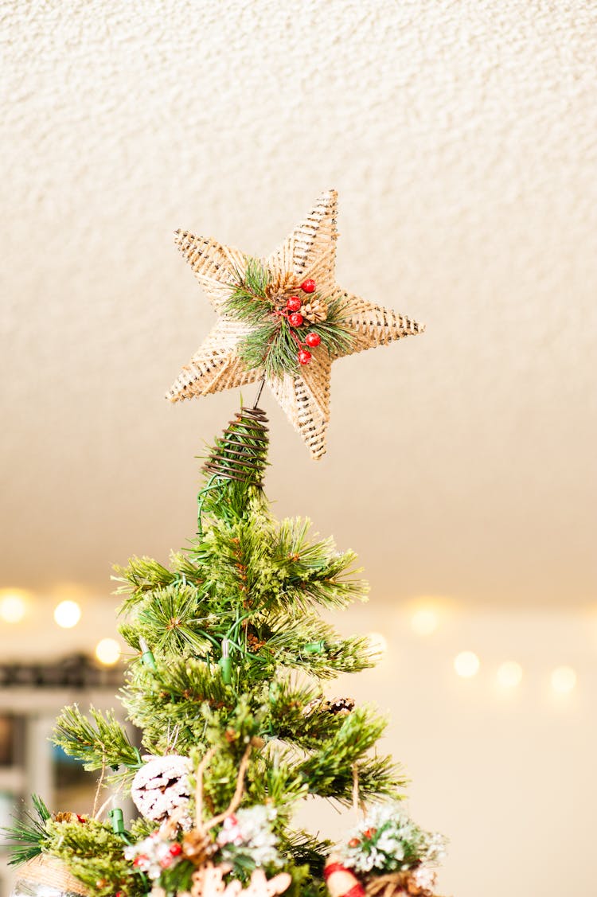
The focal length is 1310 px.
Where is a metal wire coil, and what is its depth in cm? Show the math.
Location: (241, 449)
Opposite edges: (228, 479), (259, 408)
Size in pixels = sqrt((259 - 228)^2 + (479 - 408)^2) = 77 px
True size: about 7.0 cm
Depth = focal length * true size / size in pixels = 1310 * 7.0 / 77 = 119.1 cm
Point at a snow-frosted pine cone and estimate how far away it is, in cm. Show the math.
Location: (163, 789)
Opposite edges: (163, 757), (163, 820)
Size in pixels = 820 - 757 = 63 px
True size: about 5.1 cm
Depth = focal length * true size / size in pixels = 1310 * 5.1 / 63 = 106.0 cm
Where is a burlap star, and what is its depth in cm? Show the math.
Location: (289, 274)
Opposite edges: (273, 393), (321, 193)
Size in pixels = sqrt((321 - 273)^2 + (393 - 193)^2) = 206 px
True size: about 18.8 cm
Depth = focal length * true size / size in pixels = 1310 * 18.8 / 206 = 119.6 cm
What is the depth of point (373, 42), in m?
1.540
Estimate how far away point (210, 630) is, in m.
1.137
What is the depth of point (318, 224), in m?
1.164
